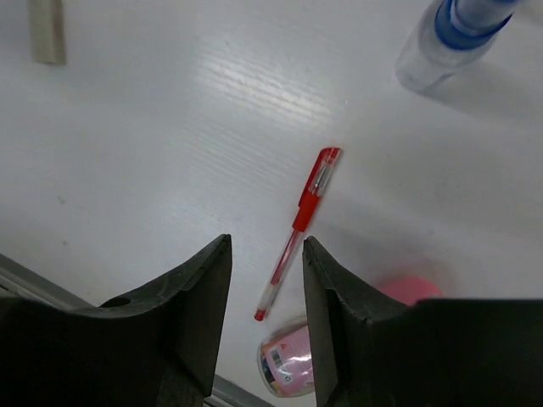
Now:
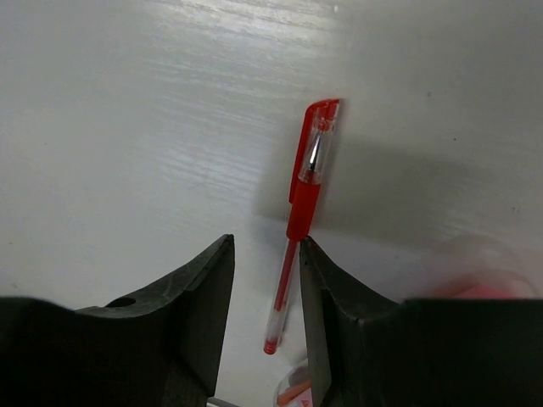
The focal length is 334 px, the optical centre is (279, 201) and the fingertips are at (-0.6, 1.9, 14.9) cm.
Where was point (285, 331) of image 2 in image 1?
[275, 301]
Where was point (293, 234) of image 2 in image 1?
[297, 227]
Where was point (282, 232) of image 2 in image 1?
[289, 225]
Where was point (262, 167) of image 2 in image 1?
[284, 179]
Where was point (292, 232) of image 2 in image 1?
[296, 226]
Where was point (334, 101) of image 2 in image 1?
[337, 148]
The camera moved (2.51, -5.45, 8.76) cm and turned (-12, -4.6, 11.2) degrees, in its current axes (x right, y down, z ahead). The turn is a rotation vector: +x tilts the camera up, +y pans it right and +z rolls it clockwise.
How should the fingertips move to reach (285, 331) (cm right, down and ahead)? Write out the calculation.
Match in image 1: (275, 301)
Lens distortion: small
Without the rotation = (275, 301) rotated by (12, 4.6, -11.2) degrees = (314, 225)
Disparity in y = 225 - 331 = -106 px
Pixels from centre = 225 - 201 = 24 px
Depth = (focal length * move down - pixels from centre * move ahead) / disparity = (334 * (-5.45) - 24 * 8.76) / (-106) = (-1820.3 - 210.24) / (-106) = -2030.54 / (-106) = 19.2 cm
Right of the camera = (x - centre x) * depth / focal length = (285 - 279) * 19.2 / 334 = 0.3 cm
Down from the camera = (y - centre y) * depth / focal length = (331 - 201) * 19.2 / 334 = 7.5 cm
From the fingertips = (right, down, depth) - fingertips = (0.3, 7.5, 19.2) - (-0.6, 1.9, 14.9) = (0.9, 5.6, 4.3) cm
Between the fingers? no
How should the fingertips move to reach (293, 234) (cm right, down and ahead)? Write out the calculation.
Match in image 1: (297, 227)
Lens distortion: small
Without the rotation = (297, 227) rotated by (12, 4.6, -11.2) degrees = (322, 150)
Disparity in y = 150 - 234 = -84 px
Pixels from centre = 150 - 201 = -51 px
Depth = (focal length * move down - pixels from centre * move ahead) / disparity = (334 * (-5.45) - (-51) * 8.76) / (-84) = (-1820.3 - (-446.76)) / (-84) = -1373.54 / (-84) = 16.4 cm
Right of the camera = (x - centre x) * depth / focal length = (293 - 279) * 16.4 / 334 = 0.7 cm
Down from the camera = (y - centre y) * depth / focal length = (234 - 201) * 16.4 / 334 = 1.6 cm
From the fingertips = (right, down, depth) - fingertips = (0.7, 1.6, 16.4) - (-0.6, 1.9, 14.9) = (1.3, -0.3, 1.5) cm
Between the fingers? maybe
